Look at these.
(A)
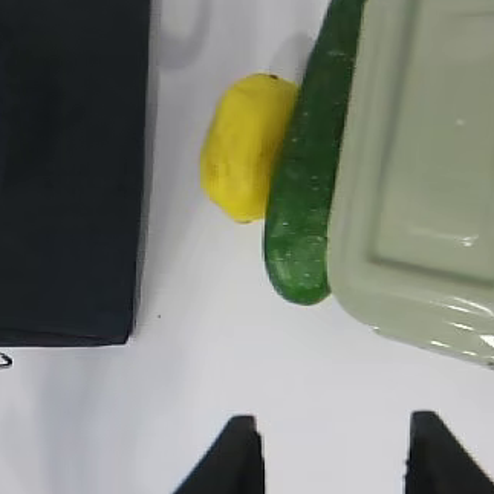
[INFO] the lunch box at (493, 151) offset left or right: 0.05 meters to the right
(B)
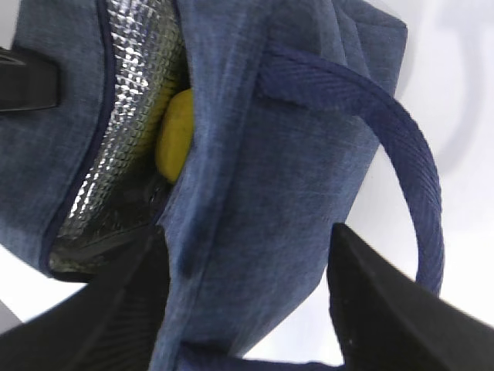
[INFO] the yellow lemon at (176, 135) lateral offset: 0.04 meters to the left
